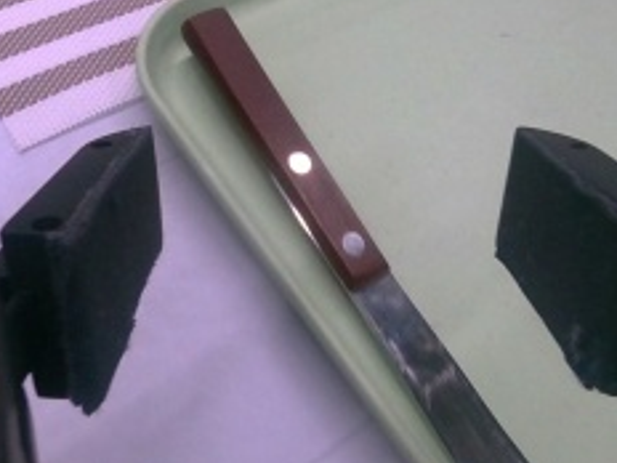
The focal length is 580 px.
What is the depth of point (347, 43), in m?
0.19
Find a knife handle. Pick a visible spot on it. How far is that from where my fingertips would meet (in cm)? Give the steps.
Where the fingertips would meet: at (318, 198), depth: about 10.8 cm
Knife handle: at (211, 35), depth: about 18.1 cm
Forward = object depth - fingertip depth = 18.1 - 10.8 = 7.3 cm
Right of the fingertips: about -3.0 cm
Down from the fingertips: about -5.4 cm
Total distance = sqrt(forward^2 + right^2 + down^2) = sqrt(7.3^2 + (-3.0)^2 + (-5.4)^2) = 9.6 cm
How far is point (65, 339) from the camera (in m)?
0.08
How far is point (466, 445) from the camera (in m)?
0.14
